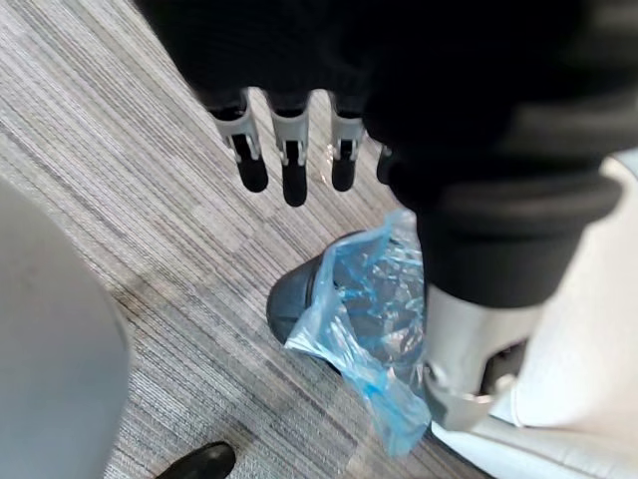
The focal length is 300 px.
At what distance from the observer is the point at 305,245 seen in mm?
651

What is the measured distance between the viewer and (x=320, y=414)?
59.1 centimetres

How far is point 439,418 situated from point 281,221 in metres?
0.576

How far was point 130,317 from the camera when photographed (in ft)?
1.570

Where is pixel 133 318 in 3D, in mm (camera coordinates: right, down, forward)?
(-311, 114, 480)

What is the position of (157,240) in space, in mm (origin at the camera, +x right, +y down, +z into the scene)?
(-295, -11, 519)

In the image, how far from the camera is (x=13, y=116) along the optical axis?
1.508 ft

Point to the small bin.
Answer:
[361, 304]

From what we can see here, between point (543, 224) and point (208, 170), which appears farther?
point (208, 170)

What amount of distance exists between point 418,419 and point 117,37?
2.565ft

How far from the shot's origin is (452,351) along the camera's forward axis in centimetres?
7.0

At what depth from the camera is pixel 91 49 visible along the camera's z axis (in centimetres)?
53.2

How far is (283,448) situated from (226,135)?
58.2cm

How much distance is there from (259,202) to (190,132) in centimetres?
18.2

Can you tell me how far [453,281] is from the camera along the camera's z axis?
0.199ft

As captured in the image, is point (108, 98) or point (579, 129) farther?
point (108, 98)

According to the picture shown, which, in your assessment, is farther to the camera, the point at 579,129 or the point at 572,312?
the point at 572,312

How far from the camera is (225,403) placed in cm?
51.7
